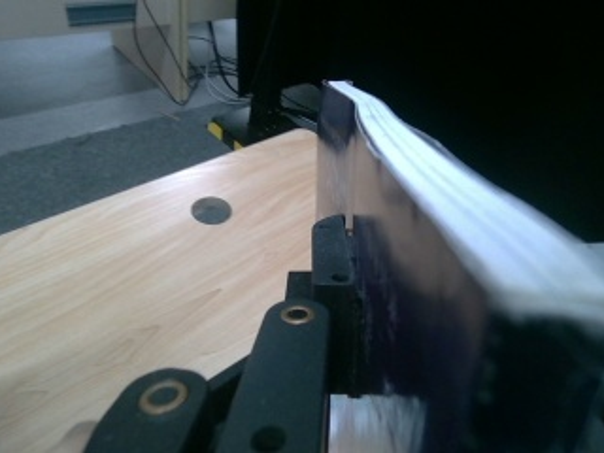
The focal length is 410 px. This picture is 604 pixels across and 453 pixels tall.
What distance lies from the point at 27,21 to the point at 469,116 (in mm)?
1327

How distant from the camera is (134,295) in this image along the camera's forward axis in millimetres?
416

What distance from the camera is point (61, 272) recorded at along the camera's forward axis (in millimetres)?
419

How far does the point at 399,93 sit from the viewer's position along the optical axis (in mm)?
1422

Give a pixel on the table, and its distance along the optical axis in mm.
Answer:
[106, 274], 427 mm

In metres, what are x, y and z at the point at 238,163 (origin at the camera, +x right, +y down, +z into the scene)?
(-0.091, -0.091, 0.595)

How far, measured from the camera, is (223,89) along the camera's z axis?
194.9 centimetres

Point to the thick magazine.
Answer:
(444, 255)

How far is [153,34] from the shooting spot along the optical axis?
1.570 meters

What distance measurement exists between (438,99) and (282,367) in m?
1.343

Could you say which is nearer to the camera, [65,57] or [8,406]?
[8,406]

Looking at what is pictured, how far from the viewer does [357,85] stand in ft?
5.096

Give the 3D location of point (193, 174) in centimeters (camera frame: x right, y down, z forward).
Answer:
(-14.6, -7.0, 56.0)

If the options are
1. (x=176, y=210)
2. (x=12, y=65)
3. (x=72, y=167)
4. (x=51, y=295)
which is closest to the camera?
(x=51, y=295)

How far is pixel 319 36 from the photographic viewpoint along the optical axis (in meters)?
1.537

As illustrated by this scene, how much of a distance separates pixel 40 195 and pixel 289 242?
1126 mm

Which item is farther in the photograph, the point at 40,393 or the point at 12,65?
the point at 12,65

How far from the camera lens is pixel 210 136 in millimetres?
1674

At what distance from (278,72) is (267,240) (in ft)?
4.082
